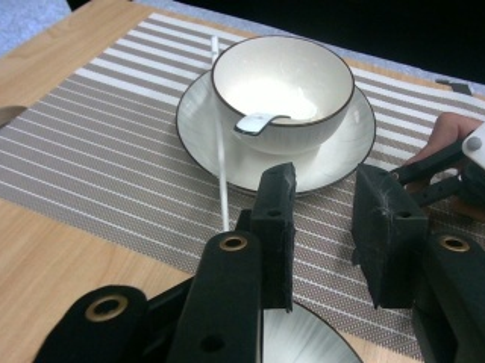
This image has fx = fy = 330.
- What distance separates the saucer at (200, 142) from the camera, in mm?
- 286 millimetres
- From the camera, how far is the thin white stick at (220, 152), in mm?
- 256 millimetres
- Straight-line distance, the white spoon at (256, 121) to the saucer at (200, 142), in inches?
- 3.8 inches
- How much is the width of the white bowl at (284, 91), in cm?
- 10.9 centimetres
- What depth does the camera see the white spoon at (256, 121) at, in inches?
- 8.3 inches
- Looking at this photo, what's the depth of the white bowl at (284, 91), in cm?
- 30.5 centimetres
